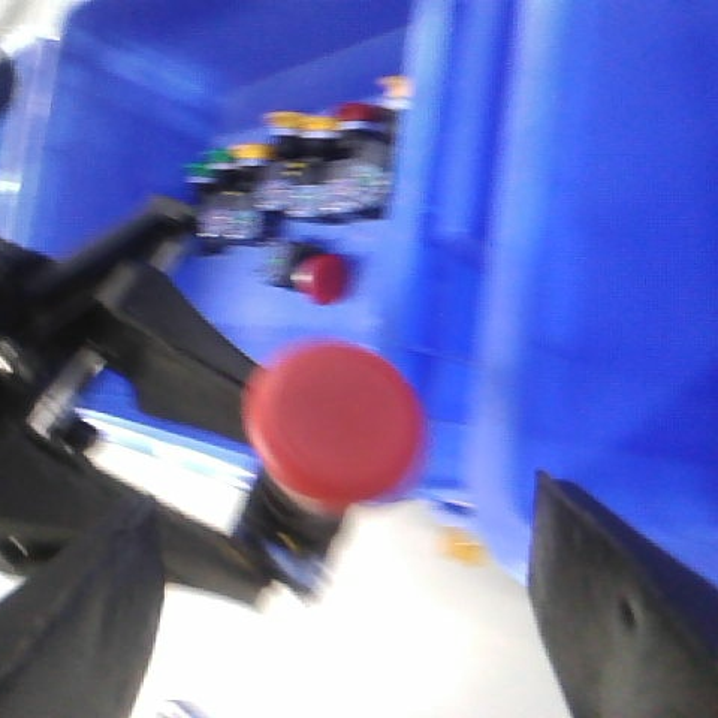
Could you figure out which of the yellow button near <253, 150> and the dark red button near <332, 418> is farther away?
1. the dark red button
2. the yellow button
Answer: 2
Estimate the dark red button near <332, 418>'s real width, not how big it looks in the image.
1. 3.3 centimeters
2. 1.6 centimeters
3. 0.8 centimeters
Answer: 1
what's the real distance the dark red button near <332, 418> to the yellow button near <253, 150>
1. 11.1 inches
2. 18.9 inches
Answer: 2
